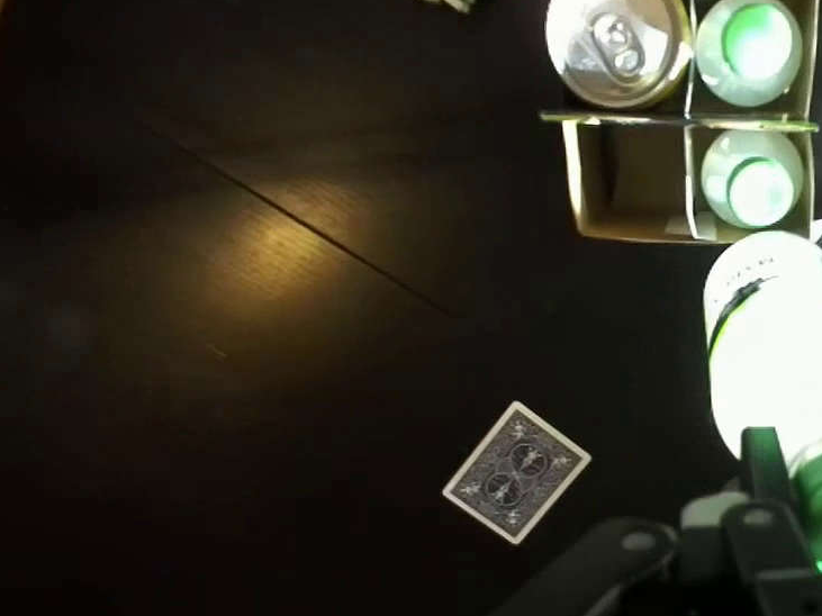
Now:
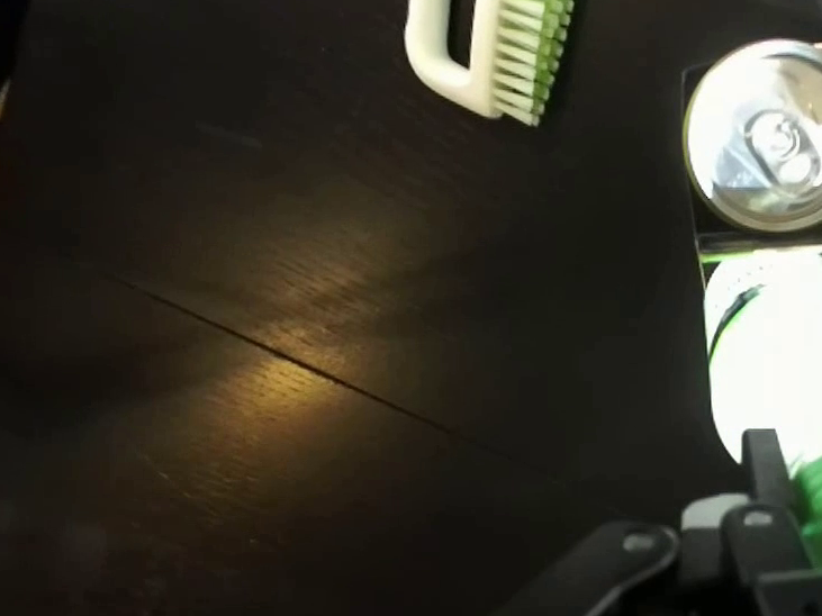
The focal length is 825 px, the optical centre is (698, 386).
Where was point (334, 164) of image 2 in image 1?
[303, 28]
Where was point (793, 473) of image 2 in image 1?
moved
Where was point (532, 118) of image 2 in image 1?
[463, 5]
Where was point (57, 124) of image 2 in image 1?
out of view
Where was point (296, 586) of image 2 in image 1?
[242, 387]
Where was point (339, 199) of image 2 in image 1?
[304, 58]
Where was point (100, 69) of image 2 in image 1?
out of view
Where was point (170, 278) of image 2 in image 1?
[157, 108]
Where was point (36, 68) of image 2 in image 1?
out of view
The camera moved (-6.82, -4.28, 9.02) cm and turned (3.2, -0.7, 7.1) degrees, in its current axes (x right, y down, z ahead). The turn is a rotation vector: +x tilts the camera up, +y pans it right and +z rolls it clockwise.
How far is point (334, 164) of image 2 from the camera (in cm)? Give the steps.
Match in image 1: (303, 28)
Lens distortion: small
Without the rotation = (303, 28) rotated by (-3.2, 0.7, -7.1) degrees = (286, 132)
Shift in x = 286 - 334 = -48 px
Pixels from centre = 286 - 698 = -412 px
Depth = (focal length · move right - pixels from centre · move ahead) / shift = (825 · (-6.82) - (-412) · 9.02) / (-48) = (-5626.5 - (-3716.24)) / (-48) = -1910.26 / (-48) = 39.8 cm
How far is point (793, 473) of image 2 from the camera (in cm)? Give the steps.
Match in image 1: it moved, so can't triangulate
Estimated depth ≈ 16.0 cm
